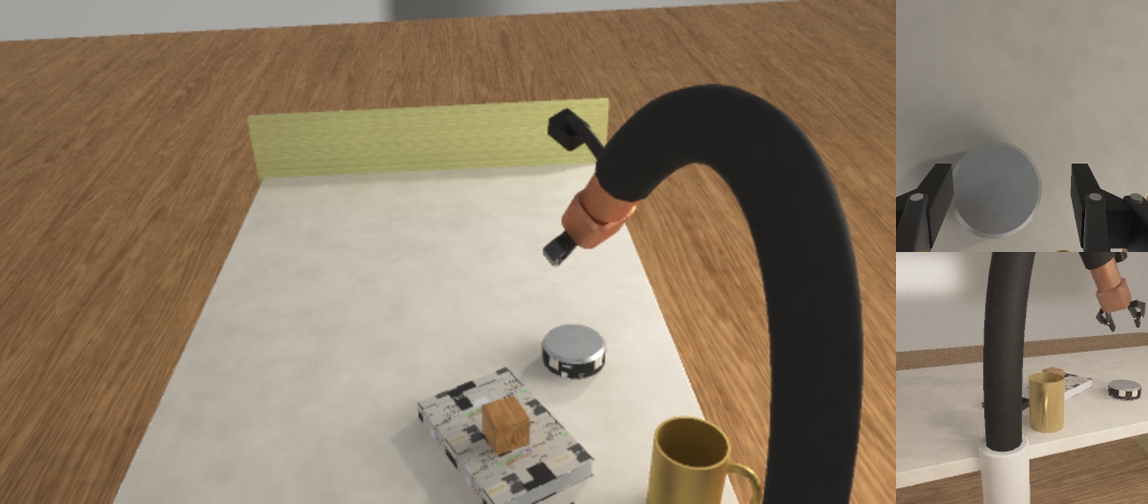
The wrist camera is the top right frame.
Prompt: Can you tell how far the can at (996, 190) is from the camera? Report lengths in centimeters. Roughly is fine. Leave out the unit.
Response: 30

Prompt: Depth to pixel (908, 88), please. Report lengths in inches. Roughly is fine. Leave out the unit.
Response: 14

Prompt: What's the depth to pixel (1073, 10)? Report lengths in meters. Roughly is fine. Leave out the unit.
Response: 0.40

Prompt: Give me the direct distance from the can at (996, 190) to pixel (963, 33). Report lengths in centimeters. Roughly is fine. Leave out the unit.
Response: 18

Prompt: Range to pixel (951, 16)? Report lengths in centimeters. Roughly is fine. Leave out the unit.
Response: 37

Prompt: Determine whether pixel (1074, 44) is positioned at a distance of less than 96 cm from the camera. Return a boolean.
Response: True

